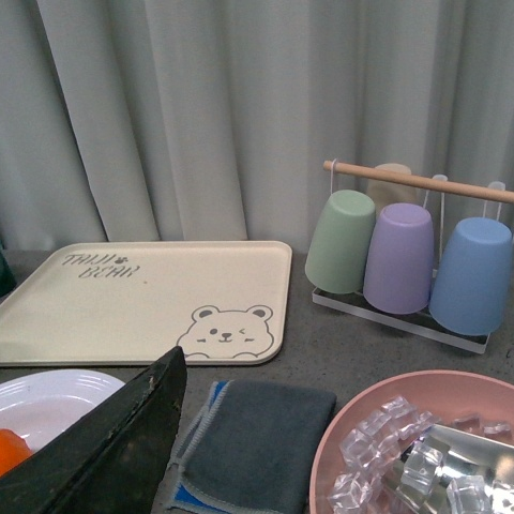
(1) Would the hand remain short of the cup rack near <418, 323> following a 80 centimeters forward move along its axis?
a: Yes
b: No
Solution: b: No
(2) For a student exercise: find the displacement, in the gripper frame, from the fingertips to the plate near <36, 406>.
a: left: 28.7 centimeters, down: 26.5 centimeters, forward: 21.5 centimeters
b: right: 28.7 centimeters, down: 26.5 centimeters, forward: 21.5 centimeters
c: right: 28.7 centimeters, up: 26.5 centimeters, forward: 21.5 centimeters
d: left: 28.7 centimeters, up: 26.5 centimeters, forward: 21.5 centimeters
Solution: a: left: 28.7 centimeters, down: 26.5 centimeters, forward: 21.5 centimeters
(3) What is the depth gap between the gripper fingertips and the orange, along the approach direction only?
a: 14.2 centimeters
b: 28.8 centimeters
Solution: a: 14.2 centimeters
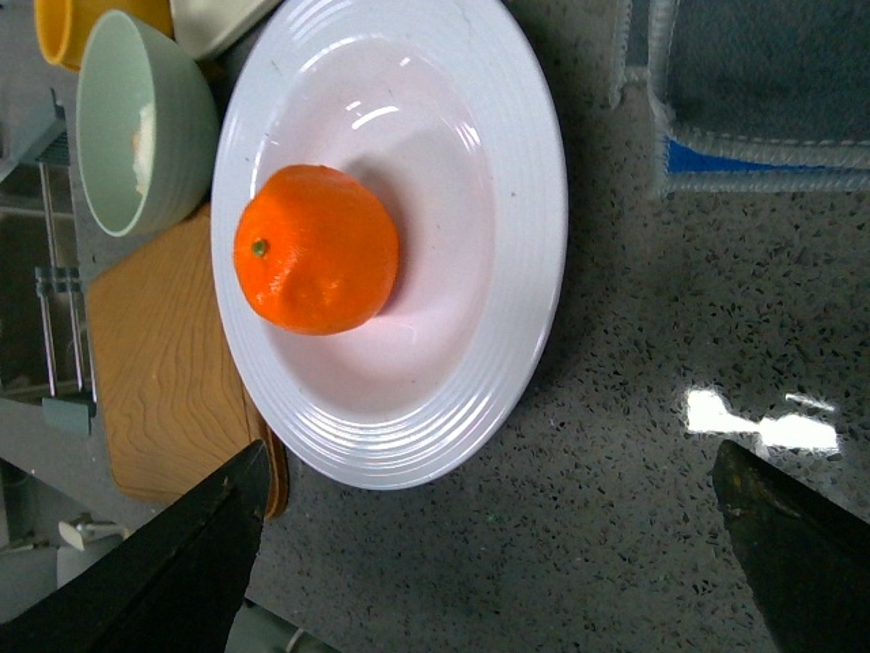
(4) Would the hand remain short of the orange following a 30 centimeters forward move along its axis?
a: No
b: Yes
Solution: a: No
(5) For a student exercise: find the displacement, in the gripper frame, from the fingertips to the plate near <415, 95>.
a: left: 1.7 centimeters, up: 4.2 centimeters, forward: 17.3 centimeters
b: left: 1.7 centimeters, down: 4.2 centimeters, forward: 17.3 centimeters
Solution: a: left: 1.7 centimeters, up: 4.2 centimeters, forward: 17.3 centimeters
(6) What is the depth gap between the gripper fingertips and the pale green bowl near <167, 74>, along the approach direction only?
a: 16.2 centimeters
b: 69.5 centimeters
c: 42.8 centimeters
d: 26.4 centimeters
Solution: d: 26.4 centimeters
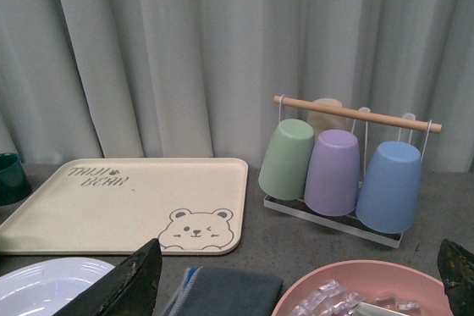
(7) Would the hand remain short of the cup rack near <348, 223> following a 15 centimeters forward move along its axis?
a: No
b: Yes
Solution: b: Yes
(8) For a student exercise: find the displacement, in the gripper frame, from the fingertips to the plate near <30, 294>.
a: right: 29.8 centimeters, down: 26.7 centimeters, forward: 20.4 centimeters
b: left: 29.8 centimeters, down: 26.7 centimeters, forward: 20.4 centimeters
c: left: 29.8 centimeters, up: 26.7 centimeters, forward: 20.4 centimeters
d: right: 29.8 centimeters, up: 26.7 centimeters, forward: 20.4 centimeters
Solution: b: left: 29.8 centimeters, down: 26.7 centimeters, forward: 20.4 centimeters
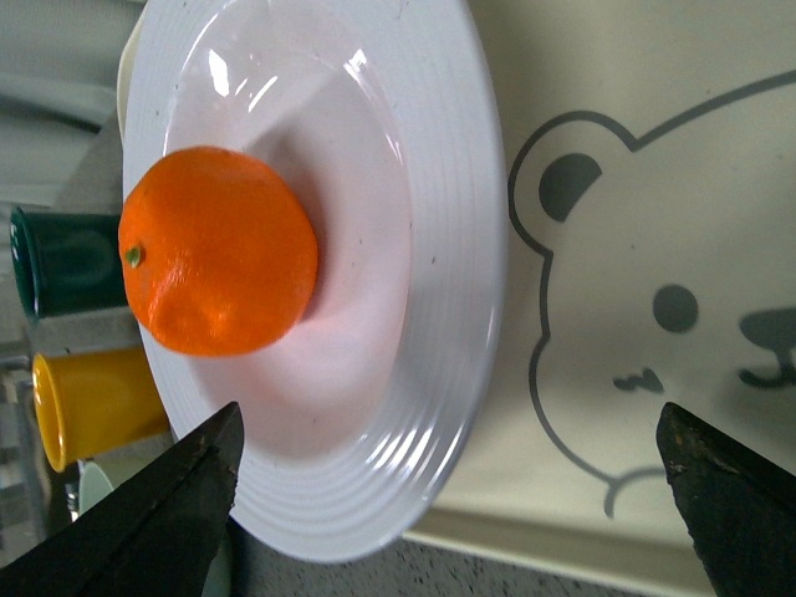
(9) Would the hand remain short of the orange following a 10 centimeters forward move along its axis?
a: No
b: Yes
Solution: a: No
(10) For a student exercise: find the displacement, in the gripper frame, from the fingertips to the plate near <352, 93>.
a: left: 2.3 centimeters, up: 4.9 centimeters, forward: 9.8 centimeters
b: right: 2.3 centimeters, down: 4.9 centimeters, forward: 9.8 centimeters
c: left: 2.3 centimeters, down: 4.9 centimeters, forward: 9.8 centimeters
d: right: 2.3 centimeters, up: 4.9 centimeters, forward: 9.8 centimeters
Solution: a: left: 2.3 centimeters, up: 4.9 centimeters, forward: 9.8 centimeters
